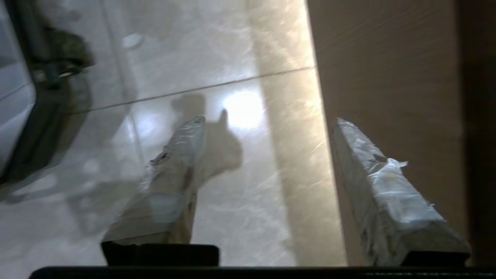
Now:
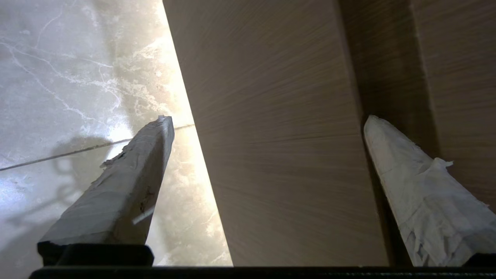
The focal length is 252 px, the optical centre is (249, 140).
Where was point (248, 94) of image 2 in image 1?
[369, 26]
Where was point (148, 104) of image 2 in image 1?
[272, 48]
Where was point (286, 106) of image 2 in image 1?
[399, 31]
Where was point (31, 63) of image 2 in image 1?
[195, 17]
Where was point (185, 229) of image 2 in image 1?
[293, 155]
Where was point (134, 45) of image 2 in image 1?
out of view
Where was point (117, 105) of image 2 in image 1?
[250, 49]
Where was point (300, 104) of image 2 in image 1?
[411, 27]
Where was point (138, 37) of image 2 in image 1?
out of view
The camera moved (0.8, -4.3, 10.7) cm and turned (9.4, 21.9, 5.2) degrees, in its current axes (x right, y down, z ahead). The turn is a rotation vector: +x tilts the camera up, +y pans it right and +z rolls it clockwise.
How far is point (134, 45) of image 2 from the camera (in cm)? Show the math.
In image 1: out of view, so can't triangulate
Estimated depth ≈ 50.5 cm
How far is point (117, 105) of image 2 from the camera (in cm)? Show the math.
In image 1: (250, 49)
Lens distortion: small
With the camera's turn undone = (250, 49) rotated by (-9.4, -21.9, -5.2) degrees = (144, 93)
Parallax in x = 144 − 117 = 27 px
Pixels from centre = 144 − 249 = -105 px
Depth = (focal length × move right − pixels from centre × move ahead) ÷ parallax = (252 × 0.8 − (-105) × 10.7) ÷ 27 = (201.6 − (-1123.5)) ÷ 27 = 1325.1 ÷ 27 = 49.1 cm
